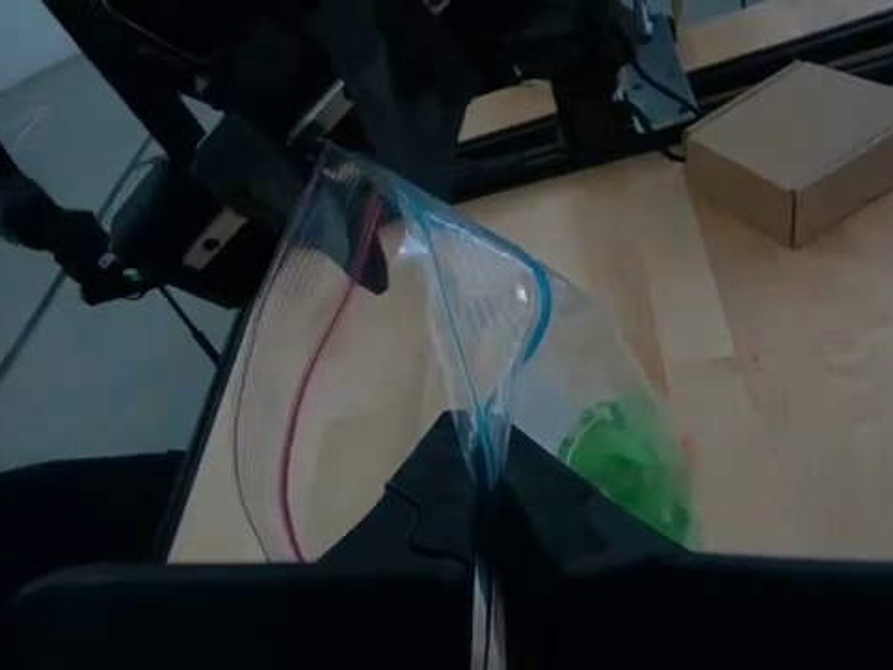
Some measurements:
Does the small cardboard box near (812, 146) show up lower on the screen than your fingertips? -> no
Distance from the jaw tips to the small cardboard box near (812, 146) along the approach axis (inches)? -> 12.3
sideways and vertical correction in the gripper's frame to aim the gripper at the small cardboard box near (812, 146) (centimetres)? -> right 25.1, up 3.6
